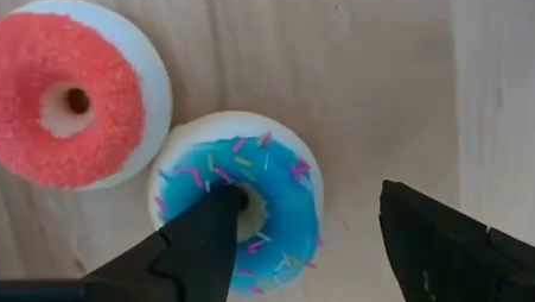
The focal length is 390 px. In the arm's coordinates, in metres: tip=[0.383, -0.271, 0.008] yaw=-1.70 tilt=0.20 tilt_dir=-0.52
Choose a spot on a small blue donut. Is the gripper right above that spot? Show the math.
Small blue donut: at (249, 162)
Where the gripper would land: (305, 192)
Gap right in the picture ≈ -0.016 m
Gap up in the picture ≈ 0.013 m
Picture right, in the arm's axes = (cos(yaw), sin(yaw)) = (cos(-1.70), sin(-1.70)) = (-0.129, -0.992)
Picture up, in the arm's axes = (-sin(yaw), cos(yaw)) = (0.992, -0.129)
Move = gap right · picture right + gap up · picture up = -0.016 · (-0.129, -0.992) + 0.013 · (0.992, -0.129) = (0.015, 0.014) m
Goal = tip + move = (0.383, -0.271) + (0.015, 0.014) = (0.398, -0.257) m
Length of the move = √(0.015² + 0.014²) = 0.021 m
Lined up (within 0.02 m)? 0.021 ≥ 0.02, so no
